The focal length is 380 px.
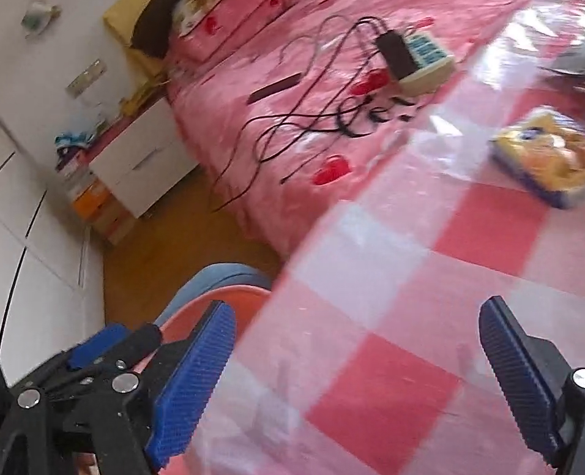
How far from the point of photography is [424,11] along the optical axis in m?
0.733

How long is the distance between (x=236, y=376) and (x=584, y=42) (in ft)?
1.098

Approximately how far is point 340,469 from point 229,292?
0.839 feet

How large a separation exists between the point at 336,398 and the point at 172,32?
167.0 cm

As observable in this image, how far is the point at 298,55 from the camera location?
0.942 m

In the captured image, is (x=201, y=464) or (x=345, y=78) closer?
(x=201, y=464)

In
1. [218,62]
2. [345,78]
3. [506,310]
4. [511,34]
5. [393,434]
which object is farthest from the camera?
[218,62]

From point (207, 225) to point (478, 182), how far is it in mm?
1414

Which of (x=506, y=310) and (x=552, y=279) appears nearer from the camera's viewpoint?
(x=506, y=310)

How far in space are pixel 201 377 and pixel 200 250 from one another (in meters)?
1.410

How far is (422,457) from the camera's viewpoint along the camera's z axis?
132mm

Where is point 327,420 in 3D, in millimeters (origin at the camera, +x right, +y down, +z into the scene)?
(13, 87, 165)

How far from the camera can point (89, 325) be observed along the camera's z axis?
1.396 m

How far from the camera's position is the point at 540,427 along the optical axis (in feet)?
0.201

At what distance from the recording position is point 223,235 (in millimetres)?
1436

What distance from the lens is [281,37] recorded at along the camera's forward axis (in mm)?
1205

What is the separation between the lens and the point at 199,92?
4.053 feet

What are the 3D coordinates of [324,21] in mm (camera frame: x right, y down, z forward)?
(80, -701, 1088)

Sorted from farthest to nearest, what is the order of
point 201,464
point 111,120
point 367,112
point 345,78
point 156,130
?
point 111,120
point 156,130
point 345,78
point 367,112
point 201,464

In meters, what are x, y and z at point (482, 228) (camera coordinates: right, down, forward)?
(0.104, -0.004, 0.189)

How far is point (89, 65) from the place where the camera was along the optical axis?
1713mm

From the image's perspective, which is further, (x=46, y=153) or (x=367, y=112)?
(x=46, y=153)

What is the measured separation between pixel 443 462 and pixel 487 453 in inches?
0.73
